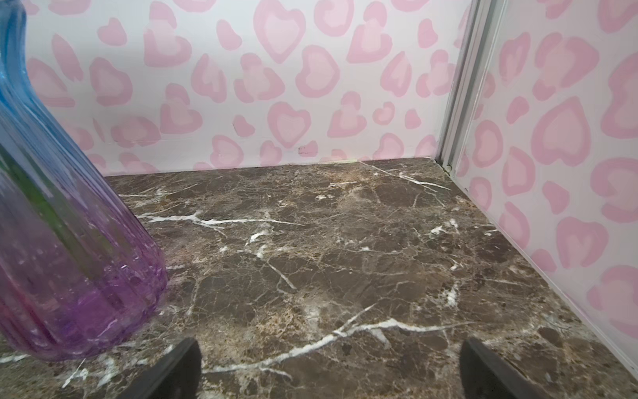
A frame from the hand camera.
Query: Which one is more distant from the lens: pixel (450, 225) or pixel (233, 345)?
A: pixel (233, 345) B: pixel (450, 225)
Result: B
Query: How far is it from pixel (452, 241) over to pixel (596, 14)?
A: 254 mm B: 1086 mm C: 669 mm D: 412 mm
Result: A
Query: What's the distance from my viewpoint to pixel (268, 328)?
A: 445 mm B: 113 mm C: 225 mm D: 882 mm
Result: C
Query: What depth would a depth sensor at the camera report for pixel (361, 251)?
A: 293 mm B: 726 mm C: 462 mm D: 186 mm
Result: A
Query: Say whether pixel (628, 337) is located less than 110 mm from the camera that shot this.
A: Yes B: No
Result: B
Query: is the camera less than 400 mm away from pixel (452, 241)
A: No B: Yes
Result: B
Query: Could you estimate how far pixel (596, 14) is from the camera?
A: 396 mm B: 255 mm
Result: B
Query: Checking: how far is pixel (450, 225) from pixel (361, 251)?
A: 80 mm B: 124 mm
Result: B
